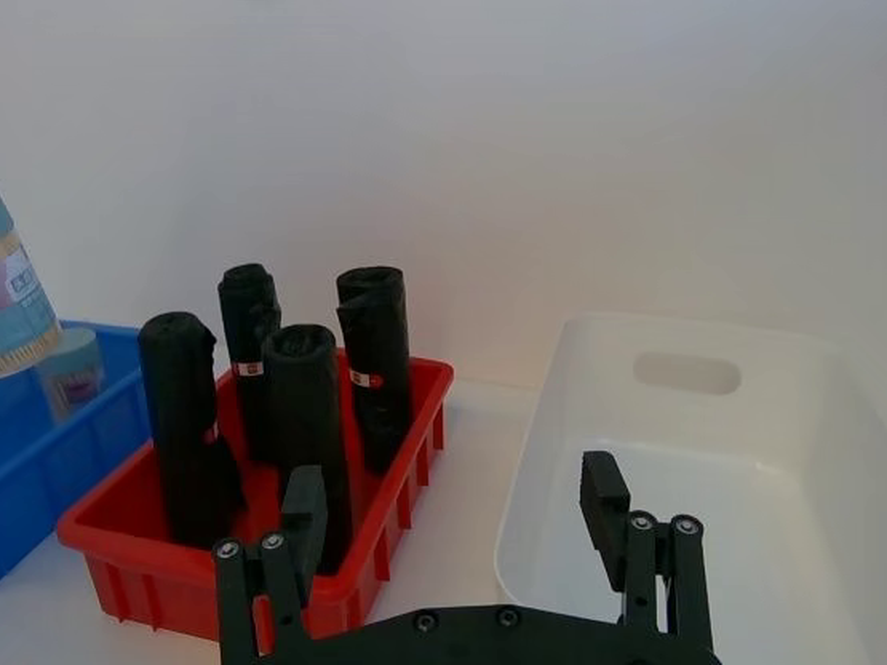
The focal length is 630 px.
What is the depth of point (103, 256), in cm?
69.9
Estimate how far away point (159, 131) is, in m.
0.62
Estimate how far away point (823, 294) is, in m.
0.50
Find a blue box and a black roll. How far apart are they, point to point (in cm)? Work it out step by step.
Blue box: pixel (10, 469), depth ~ 39.3 cm
Black roll: pixel (202, 485), depth ~ 39.5 cm
Difference across the image ~ 12.1 cm
Depth difference = 39.5 - 39.3 = 0.2 cm
Distance = sqrt(difference across the image**2 + depth difference**2) = sqrt(12.1**2 + 0.2**2) = 12.1 cm
